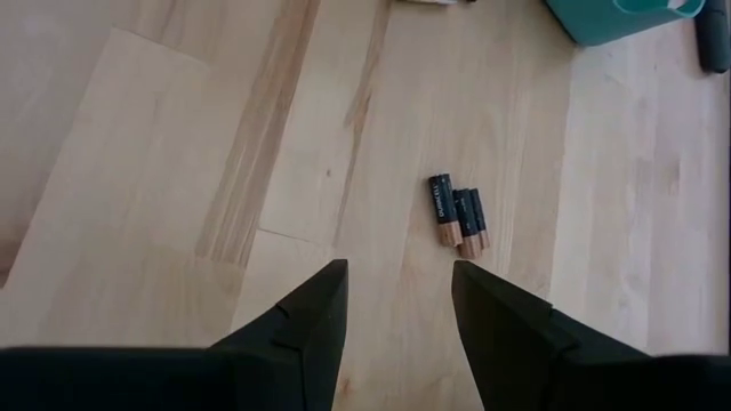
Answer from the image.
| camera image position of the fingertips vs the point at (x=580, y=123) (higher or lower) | Lower |
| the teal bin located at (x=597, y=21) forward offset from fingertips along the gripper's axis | 247 mm |
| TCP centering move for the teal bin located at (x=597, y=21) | Right: 182 mm, up: 95 mm |
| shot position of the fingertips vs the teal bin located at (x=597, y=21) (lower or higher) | Lower |
